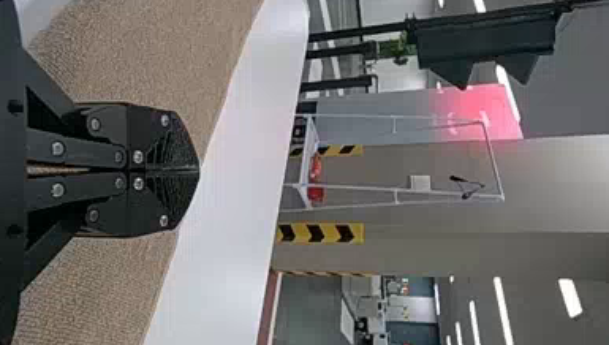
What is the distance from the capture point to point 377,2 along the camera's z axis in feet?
33.586

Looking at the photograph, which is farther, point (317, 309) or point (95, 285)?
point (317, 309)

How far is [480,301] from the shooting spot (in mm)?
6885

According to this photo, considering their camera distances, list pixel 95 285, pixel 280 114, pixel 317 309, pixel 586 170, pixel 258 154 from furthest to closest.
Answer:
pixel 317 309
pixel 586 170
pixel 280 114
pixel 258 154
pixel 95 285

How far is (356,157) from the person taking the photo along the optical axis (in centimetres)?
242.5

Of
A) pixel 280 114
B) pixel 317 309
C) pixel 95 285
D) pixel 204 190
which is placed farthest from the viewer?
pixel 317 309

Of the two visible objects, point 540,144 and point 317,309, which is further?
point 317,309

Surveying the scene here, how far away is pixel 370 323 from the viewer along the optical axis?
327.32 inches

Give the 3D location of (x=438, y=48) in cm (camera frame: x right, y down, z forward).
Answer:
(76.5, -70.7, 191.8)

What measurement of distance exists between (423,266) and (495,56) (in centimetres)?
146.9

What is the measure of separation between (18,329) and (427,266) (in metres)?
2.566

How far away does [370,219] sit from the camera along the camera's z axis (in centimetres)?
215.0

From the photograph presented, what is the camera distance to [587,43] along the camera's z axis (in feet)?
11.184

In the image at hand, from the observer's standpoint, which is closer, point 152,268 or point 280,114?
point 152,268

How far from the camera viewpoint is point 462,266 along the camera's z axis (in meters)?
2.381

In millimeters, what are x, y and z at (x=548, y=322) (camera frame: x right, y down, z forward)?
(2809, 1726, 3874)

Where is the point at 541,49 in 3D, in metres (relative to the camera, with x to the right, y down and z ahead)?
(1.276, -0.660, 1.789)

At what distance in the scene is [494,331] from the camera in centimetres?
602.4

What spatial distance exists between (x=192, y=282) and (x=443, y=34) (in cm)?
199.1

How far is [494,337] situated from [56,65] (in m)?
7.457

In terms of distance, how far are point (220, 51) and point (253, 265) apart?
27.5 centimetres

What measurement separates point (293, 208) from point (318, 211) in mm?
169

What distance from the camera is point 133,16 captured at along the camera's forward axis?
0.258 meters
